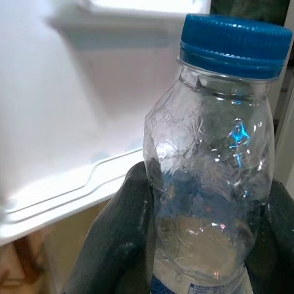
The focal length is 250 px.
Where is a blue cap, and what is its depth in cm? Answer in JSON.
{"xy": [236, 38], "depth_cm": 5.8}
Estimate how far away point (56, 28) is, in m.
0.247
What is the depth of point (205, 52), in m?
0.061
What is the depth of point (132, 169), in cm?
8.1
